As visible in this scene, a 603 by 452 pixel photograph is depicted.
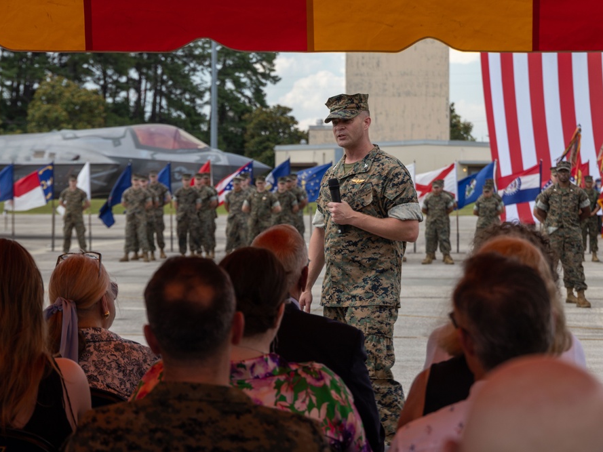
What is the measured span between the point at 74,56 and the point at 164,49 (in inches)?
2691

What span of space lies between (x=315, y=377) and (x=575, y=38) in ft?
9.37

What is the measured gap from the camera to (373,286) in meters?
4.55

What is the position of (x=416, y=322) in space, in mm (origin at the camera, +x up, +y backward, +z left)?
(-1191, -9882, -1418)

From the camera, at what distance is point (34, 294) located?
2604mm

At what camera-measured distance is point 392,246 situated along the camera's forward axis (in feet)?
15.2

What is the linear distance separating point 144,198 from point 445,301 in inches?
682

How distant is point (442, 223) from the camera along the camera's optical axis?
18.4 m

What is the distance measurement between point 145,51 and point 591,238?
55.0 feet

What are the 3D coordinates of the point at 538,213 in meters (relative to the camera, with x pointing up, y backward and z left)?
(0.17, -11.39, -3.37)

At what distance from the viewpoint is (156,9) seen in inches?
173

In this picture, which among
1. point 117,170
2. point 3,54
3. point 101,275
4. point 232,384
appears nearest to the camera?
point 232,384

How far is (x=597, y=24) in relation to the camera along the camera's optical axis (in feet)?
14.1

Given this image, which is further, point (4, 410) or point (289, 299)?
point (289, 299)

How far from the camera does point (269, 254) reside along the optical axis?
97.7 inches

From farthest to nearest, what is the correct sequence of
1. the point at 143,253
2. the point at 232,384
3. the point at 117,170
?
the point at 117,170 → the point at 143,253 → the point at 232,384

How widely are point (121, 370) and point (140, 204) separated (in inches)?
650

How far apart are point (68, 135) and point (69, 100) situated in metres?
28.2

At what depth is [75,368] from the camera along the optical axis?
8.40ft

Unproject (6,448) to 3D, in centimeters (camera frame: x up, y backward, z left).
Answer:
(-66, -236, 87)

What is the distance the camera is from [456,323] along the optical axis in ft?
6.19

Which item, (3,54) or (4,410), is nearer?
(4,410)

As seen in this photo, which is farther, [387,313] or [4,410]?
[387,313]
